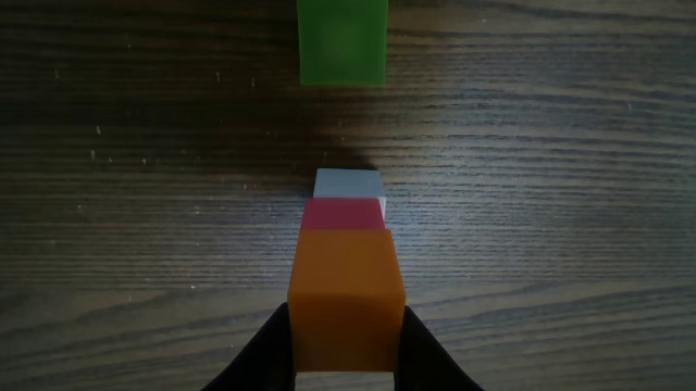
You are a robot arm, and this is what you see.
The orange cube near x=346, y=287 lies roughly 2.1 centimeters from the fingertips.
